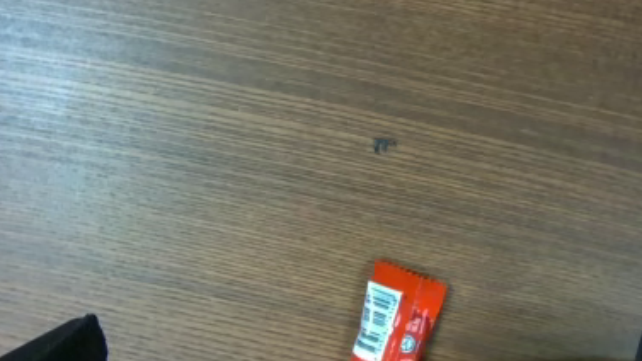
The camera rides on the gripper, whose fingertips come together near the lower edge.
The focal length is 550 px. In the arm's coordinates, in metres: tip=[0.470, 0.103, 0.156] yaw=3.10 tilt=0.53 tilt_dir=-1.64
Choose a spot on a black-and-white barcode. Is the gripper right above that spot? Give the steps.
Black-and-white barcode: pixel (384, 298)
Spot straight below the gripper: (365, 256)
Error right in the image ~ 0.009 m
Error up in the image ~ -0.019 m
Image right, in the arm's axes = (cos(yaw), sin(yaw)) = (cos(3.10), sin(3.10)) = (-0.999, 0.042)
Image up, in the arm's axes = (-sin(yaw), cos(yaw)) = (-0.042, -0.999)
Move = error right * image right + error up * image up = 0.009 * (-0.999, 0.042) + (-0.019) * (-0.042, -0.999) = (-0.008, 0.019) m
New position = tip + move = (0.470, 0.103) + (-0.008, 0.019) = (0.462, 0.122) m
Distance to move = sqrt((-0.008)**2 + 0.019**2) = 0.021 m
Lined up (within 0.02 m)? 0.021 >= 0.02, so no
